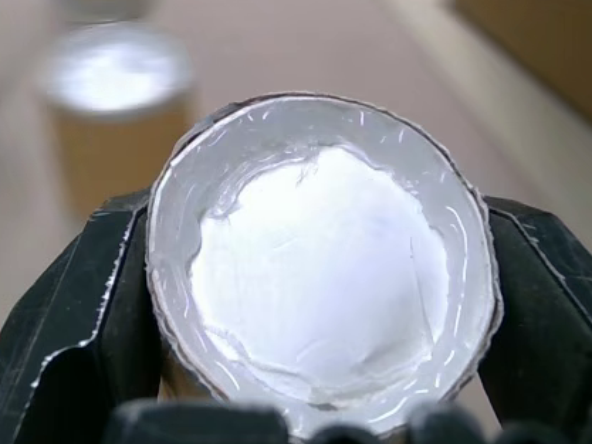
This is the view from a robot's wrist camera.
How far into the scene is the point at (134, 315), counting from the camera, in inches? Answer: About 2.8in.
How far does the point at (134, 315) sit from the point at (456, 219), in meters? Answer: 0.047m or so.
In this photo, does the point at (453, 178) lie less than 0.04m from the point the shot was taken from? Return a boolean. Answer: false
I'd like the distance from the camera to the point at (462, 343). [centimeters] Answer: It's 7.5cm away.
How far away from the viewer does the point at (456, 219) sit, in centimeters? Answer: It's roughly 8.2cm from the lens.
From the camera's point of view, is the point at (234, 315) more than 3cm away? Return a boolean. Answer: true
